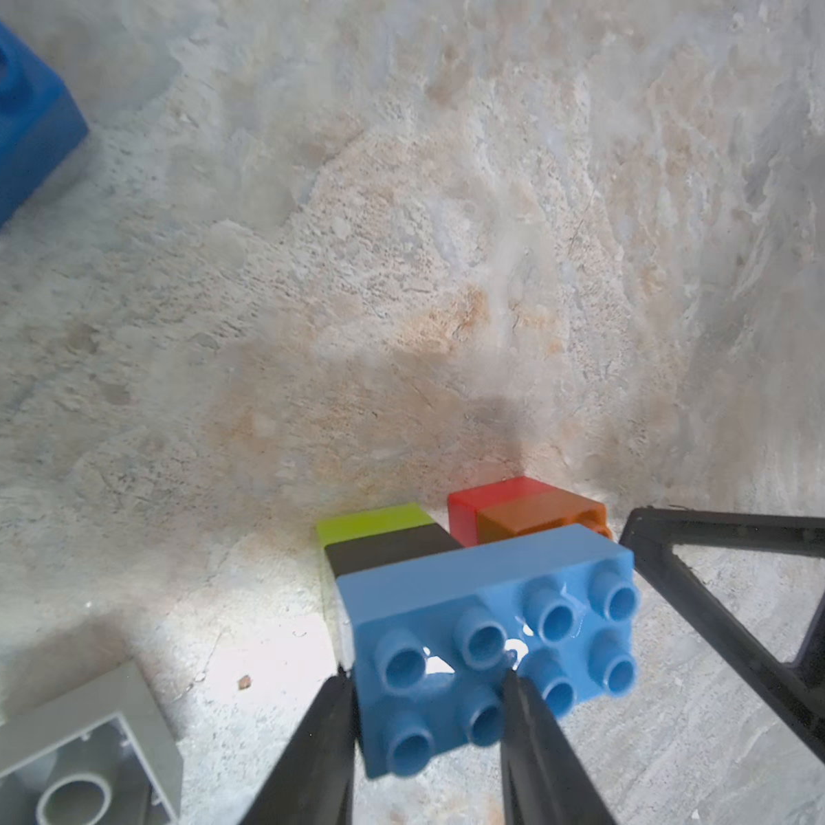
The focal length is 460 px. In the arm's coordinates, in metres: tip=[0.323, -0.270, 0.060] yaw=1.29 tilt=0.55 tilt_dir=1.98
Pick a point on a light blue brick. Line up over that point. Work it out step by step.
Light blue brick: pixel (485, 586)
Where the gripper would land: (433, 695)
Gap right in the picture ≈ 0.006 m
Gap up in the picture ≈ 0.026 m
Picture right, in the arm's axes = (cos(yaw), sin(yaw)) = (cos(1.29), sin(1.29)) = (0.277, 0.961)
Picture up, in the arm's axes = (-sin(yaw), cos(yaw)) = (-0.961, 0.277)
Move = gap right × picture right + gap up × picture up = 0.006 × (0.277, 0.961) + 0.026 × (-0.961, 0.277) = (-0.023, 0.013) m
Target = tip + move = (0.323, -0.270) + (-0.023, 0.013) = (0.300, -0.257) m
Length of the move = √((-0.023)² + 0.013²) = 0.026 m
Lined up already (within 0.02 m)? 0.026 ≥ 0.02, so no
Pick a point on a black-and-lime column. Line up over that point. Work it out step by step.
Black-and-lime column: pixel (385, 544)
Where the gripper would land: (433, 695)
Gap right in the picture ≈ -0.002 m
Gap up in the picture ≈ 0.023 m
Picture right, in the arm's axes = (cos(yaw), sin(yaw)) = (cos(1.29), sin(1.29)) = (0.277, 0.961)
Picture up, in the arm's axes = (-sin(yaw), cos(yaw)) = (-0.961, 0.277)
Move = gap right × picture right + gap up × picture up = -0.002 × (0.277, 0.961) + 0.023 × (-0.961, 0.277) = (-0.023, 0.004) m
Target = tip + move = (0.323, -0.270) + (-0.023, 0.004) = (0.300, -0.266) m
Length of the move = √((-0.023)² + 0.004²) = 0.023 m
Lined up already (within 0.02 m)? 0.023 ≥ 0.02, so no
